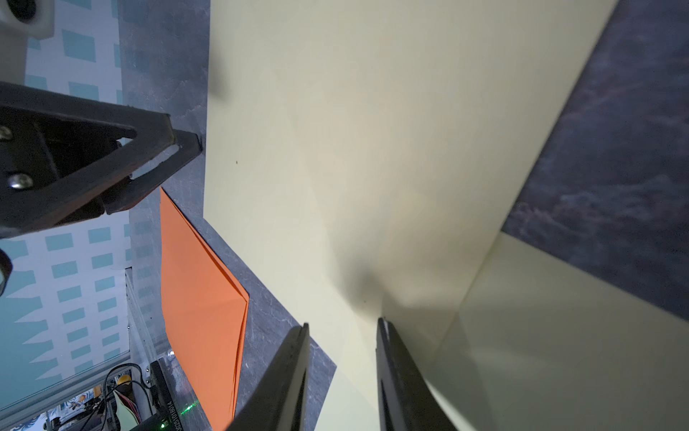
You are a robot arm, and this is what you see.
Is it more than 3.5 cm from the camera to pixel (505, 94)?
yes
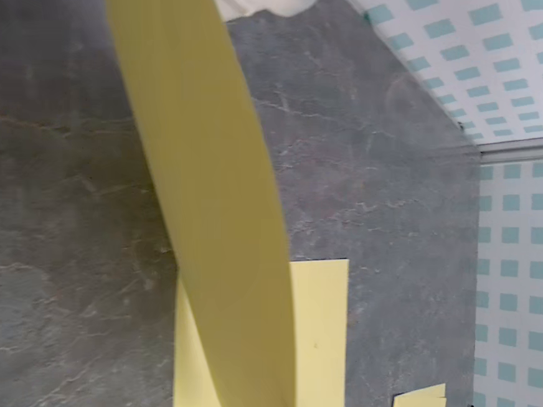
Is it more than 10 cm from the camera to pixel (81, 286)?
yes
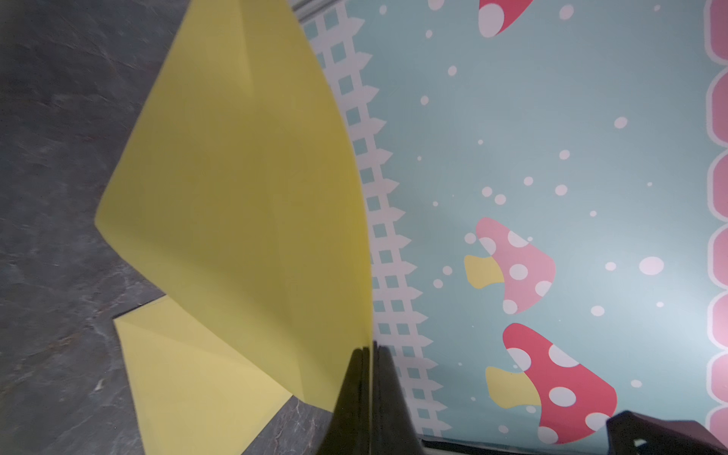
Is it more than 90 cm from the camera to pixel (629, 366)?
no
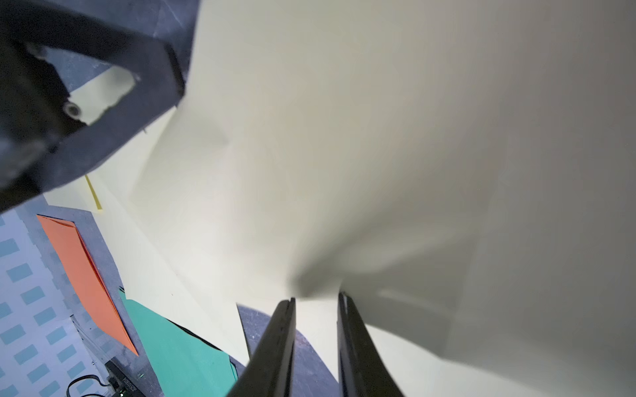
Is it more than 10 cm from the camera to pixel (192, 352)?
yes
